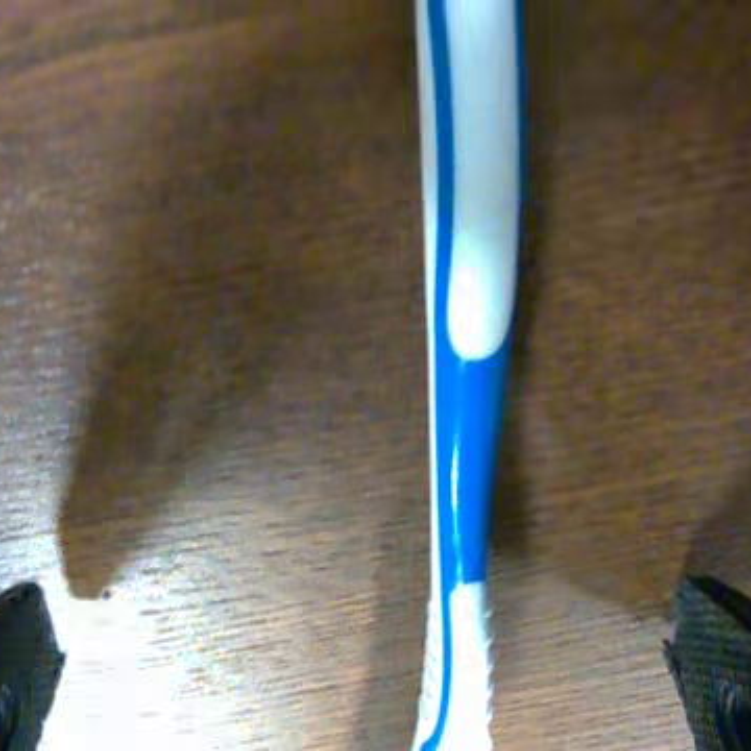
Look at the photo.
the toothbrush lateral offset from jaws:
10 millimetres right.
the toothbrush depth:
63 millimetres.
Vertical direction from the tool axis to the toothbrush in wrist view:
Up.
